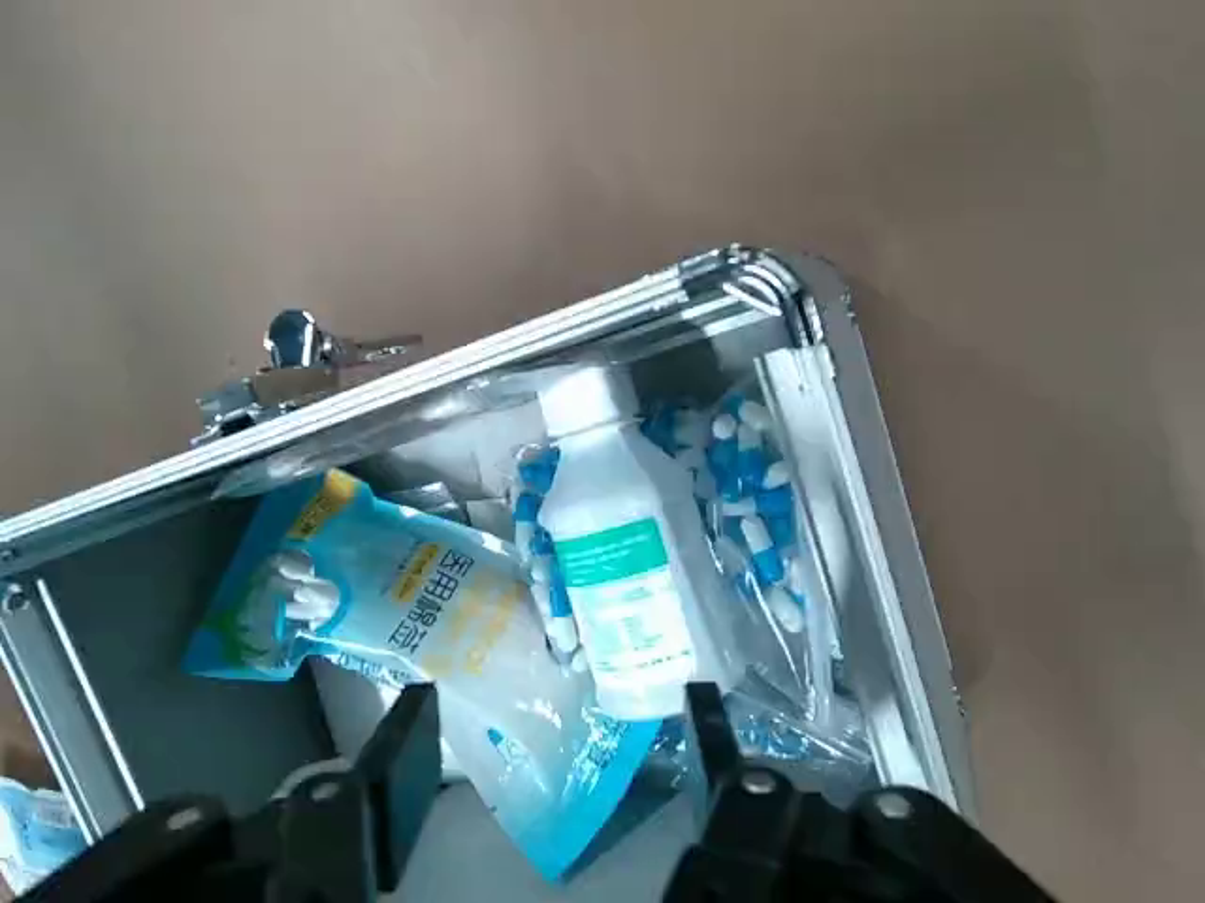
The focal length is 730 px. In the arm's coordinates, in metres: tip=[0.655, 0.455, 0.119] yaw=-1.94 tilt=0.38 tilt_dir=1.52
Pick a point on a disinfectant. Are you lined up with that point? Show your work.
Disinfectant: at (612, 567)
Going straight down, the gripper lands at: (636, 615)
Gap right in the image: about -0.007 m
Gap up in the image: about 0.012 m
Image right, in the arm's axes = (cos(yaw), sin(yaw)) = (cos(-1.94), sin(-1.94)) = (-0.361, -0.933)
Image up, in the arm's axes = (-sin(yaw), cos(yaw)) = (0.933, -0.361)
Move = gap right * image right + gap up * image up = -0.007 * (-0.361, -0.933) + 0.012 * (0.933, -0.361) = (0.014, 0.002) m
Target = tip + move = (0.655, 0.455) + (0.014, 0.002) = (0.669, 0.457) m
Distance to move = sqrt(0.014^2 + 0.002^2) = 0.014 m
Lined up (within 0.02 m)? 0.014 < 0.02, so yes
